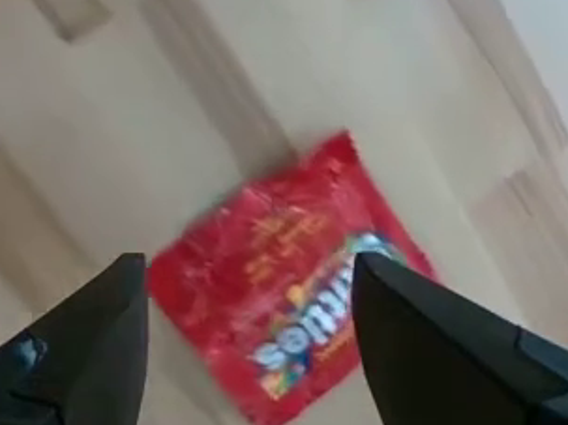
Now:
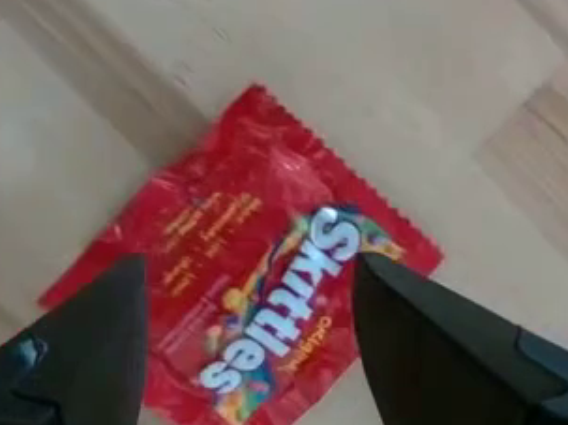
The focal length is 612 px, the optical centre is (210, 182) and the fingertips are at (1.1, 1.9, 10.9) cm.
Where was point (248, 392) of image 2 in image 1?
[287, 371]
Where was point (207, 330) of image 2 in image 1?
[270, 315]
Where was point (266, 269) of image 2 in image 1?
[321, 273]
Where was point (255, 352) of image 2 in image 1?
[302, 339]
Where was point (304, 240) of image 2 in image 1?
[350, 256]
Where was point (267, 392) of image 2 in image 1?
[302, 373]
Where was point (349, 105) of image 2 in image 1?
[393, 158]
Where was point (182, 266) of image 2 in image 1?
[261, 261]
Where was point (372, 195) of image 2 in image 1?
[400, 229]
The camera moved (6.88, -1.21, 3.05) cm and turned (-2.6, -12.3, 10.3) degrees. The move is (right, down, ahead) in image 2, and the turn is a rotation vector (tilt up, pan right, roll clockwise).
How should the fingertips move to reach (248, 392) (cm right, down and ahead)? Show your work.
Match in image 1: (287, 371)
Lens distortion: small
Corrected for the turn = (287, 371) rotated by (2.6, 12.3, -10.3) degrees = (456, 321)
Disparity in x = 456 - 248 = 208 px
Pixels from centre = 456 - 210 = 246 px
Depth = (focal length * move right - pixels from centre * move ahead) / disparity = (612 * 6.88 - 246 * 3.05) / 208 = (4210.56 - 750.3) / 208 = 3460.26 / 208 = 16.6 cm
Right of the camera = (x - centre x) * depth / focal length = (248 - 210) * 16.6 / 612 = 1.0 cm
Down from the camera = (y - centre y) * depth / focal length = (392 - 182) * 16.6 / 612 = 5.7 cm
From the fingertips = (right, down, depth) - fingertips = (1.0, 5.7, 16.6) - (1.1, 1.9, 10.9) = (-0.1, 3.8, 5.7) cm
Between the fingers? no
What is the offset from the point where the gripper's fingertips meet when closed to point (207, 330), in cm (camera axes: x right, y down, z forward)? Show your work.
Match in image 1: (270, 315)
Lens distortion: small
Corrected for the turn = (270, 315) rotated by (2.6, 12.3, -10.3) degrees = (428, 267)
Disparity in x = 428 - 207 = 221 px
Pixels from centre = 428 - 210 = 218 px
Depth = (focal length * move right - pixels from centre * move ahead) / disparity = (612 * 6.88 - 218 * 3.05) / 221 = (4210.56 - 664.9) / 221 = 3545.66 / 221 = 16.0 cm
Right of the camera = (x - centre x) * depth / focal length = (207 - 210) * 16.0 / 612 = -0.1 cm
Down from the camera = (y - centre y) * depth / focal length = (330 - 182) * 16.0 / 612 = 3.9 cm
From the fingertips = (right, down, depth) - fingertips = (-0.1, 3.9, 16.0) - (1.1, 1.9, 10.9) = (-1.2, 2.0, 5.1) cm
Between the fingers? no
